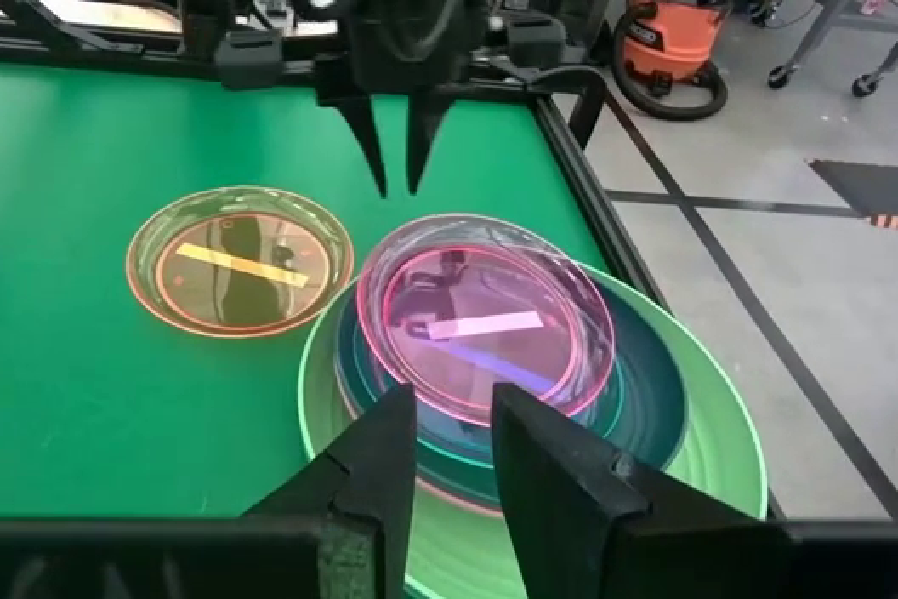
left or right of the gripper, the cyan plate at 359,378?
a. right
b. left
b.
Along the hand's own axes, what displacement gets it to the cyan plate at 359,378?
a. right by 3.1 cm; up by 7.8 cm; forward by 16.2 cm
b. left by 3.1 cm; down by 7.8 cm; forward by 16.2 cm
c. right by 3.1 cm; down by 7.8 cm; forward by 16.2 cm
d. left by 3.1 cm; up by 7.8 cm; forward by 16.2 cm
b.
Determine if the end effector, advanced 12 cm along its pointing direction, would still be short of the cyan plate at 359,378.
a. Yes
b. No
a.
